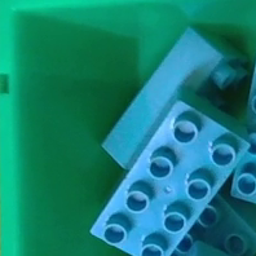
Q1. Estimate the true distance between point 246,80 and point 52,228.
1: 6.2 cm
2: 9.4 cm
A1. 2

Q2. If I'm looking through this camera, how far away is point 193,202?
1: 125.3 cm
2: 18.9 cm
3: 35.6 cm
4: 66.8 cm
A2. 2

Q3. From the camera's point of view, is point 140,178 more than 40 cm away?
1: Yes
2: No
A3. 2

